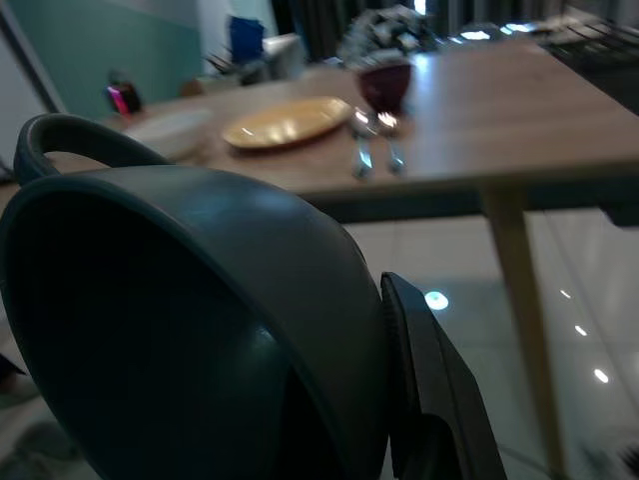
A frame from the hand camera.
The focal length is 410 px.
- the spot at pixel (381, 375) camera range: 7.0 cm.
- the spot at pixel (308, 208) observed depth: 8.4 cm.
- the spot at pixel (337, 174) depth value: 44.8 cm.
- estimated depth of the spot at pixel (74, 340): 11.0 cm.
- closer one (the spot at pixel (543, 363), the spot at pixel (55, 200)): The spot at pixel (55, 200).
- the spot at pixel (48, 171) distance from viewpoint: 7.5 cm.
